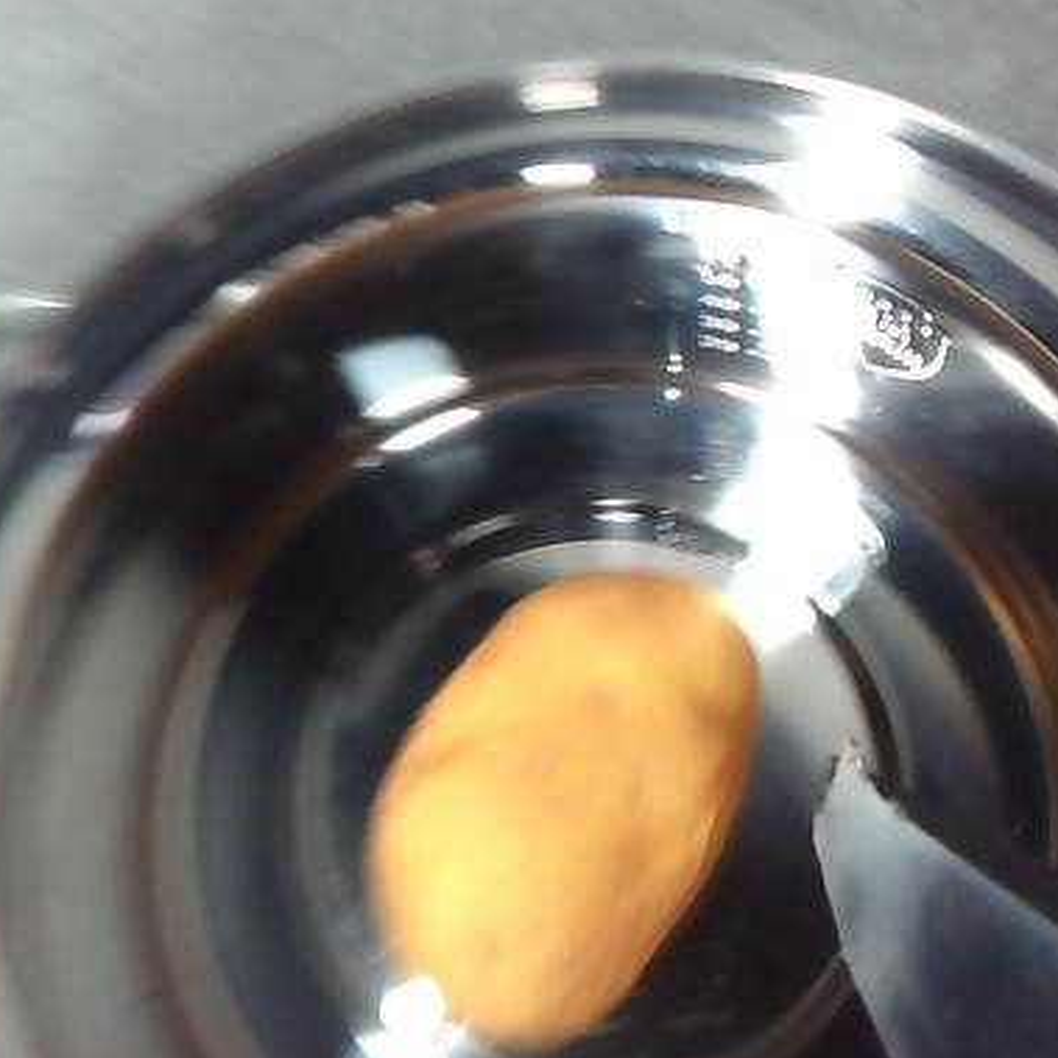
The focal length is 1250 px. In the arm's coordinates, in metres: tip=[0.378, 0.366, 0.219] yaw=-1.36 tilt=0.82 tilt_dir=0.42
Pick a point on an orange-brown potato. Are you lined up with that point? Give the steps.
Orange-brown potato: pixel (565, 805)
Where the gripper would land, going straight down: (494, 918)
Error right in the picture ~ 0.014 m
Error up in the picture ~ 0.016 m
Picture right, in the arm's axes = (cos(yaw), sin(yaw)) = (cos(-1.36), sin(-1.36)) = (0.209, -0.978)
Picture up, in the arm's axes = (-sin(yaw), cos(yaw)) = (0.978, 0.209)
Move = error right * picture right + error up * picture up = 0.014 * (0.209, -0.978) + 0.016 * (0.978, 0.209) = (0.019, -0.010) m
Goal = tip + move = (0.378, 0.366) + (0.019, -0.010) = (0.397, 0.356) m
Length of the move = sqrt(0.019**2 + (-0.010)**2) = 0.021 m
Lined up (within 0.02 m)? 0.021 >= 0.02, so no
